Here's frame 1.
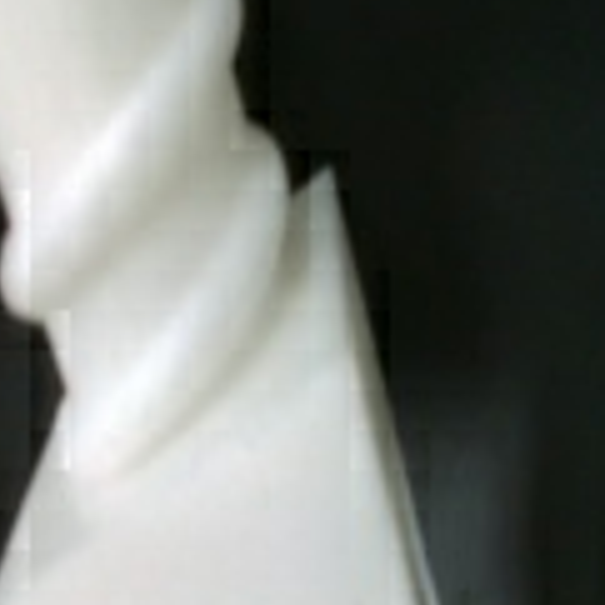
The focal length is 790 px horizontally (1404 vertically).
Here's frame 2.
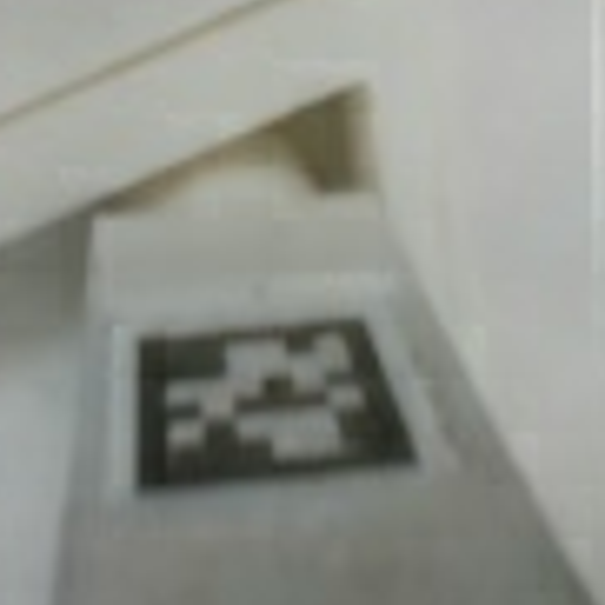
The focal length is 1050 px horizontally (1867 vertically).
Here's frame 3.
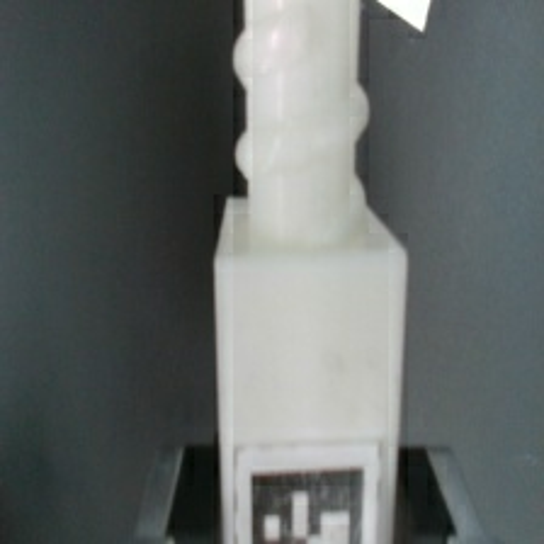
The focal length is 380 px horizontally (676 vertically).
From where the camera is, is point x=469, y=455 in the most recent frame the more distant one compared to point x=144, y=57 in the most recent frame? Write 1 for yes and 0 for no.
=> 1
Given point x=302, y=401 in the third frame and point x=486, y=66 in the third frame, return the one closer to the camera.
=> Going with point x=302, y=401 in the third frame.
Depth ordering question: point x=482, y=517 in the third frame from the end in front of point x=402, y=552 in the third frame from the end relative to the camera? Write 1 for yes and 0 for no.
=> 0
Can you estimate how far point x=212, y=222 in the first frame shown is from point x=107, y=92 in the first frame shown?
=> Straight line: 0.010 m.
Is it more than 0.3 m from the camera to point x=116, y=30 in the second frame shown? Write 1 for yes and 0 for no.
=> 0
